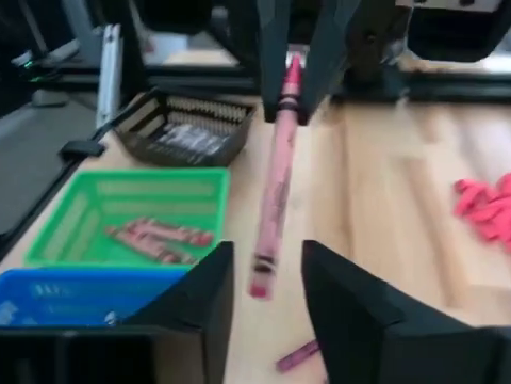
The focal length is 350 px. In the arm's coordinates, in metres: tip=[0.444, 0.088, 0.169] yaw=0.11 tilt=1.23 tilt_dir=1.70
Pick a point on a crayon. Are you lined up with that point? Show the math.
Crayon: at (276, 176)
Spot straight below the gripper: (273, 252)
Offset right in the image ≈ 0.002 m
Offset up in the image ≈ 0.019 m
Image right, in the arm's axes = (cos(yaw), sin(yaw)) = (cos(0.11), sin(0.11)) = (0.994, 0.110)
Image up, in the arm's axes = (-sin(yaw), cos(yaw)) = (-0.110, 0.994)
Move = offset right * image right + offset up * image up = 0.002 * (0.994, 0.110) + 0.019 * (-0.110, 0.994) = (0.000, 0.019) m
Goal = tip + move = (0.444, 0.088) + (0.000, 0.019) = (0.444, 0.107) m
Distance to move = sqrt(0.000^2 + 0.019^2) = 0.019 m
Lined up (within 0.02 m)? 0.019 < 0.02, so yes
